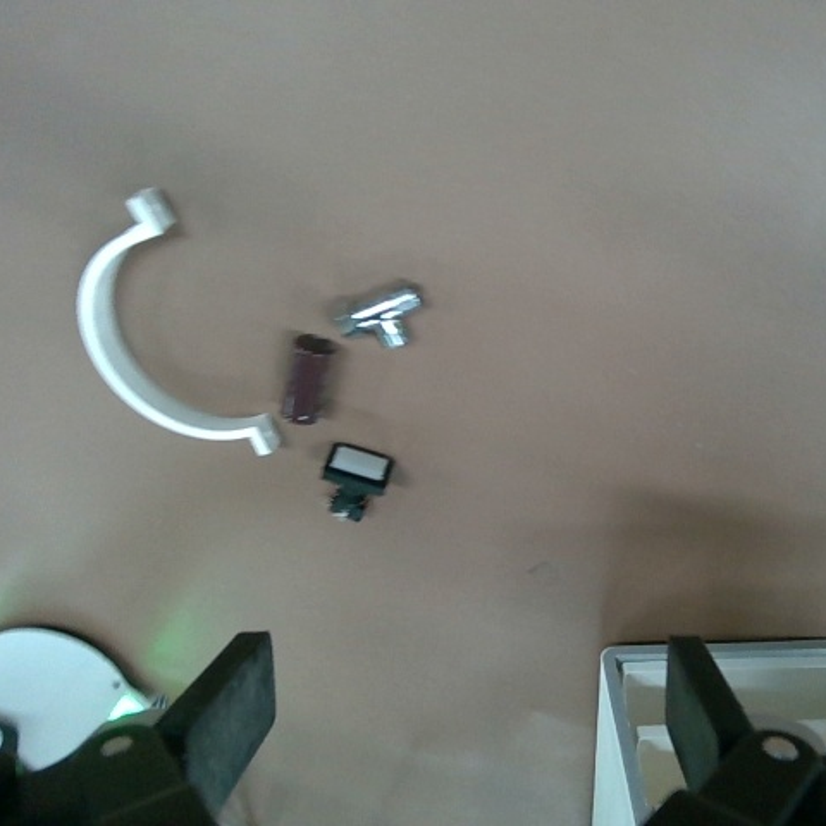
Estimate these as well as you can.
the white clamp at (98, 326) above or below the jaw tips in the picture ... Above.
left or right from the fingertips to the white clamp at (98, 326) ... Left.
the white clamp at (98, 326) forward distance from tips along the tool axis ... 314 millimetres.
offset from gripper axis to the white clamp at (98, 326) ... Left by 282 millimetres and up by 102 millimetres.
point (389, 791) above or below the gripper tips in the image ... Below.
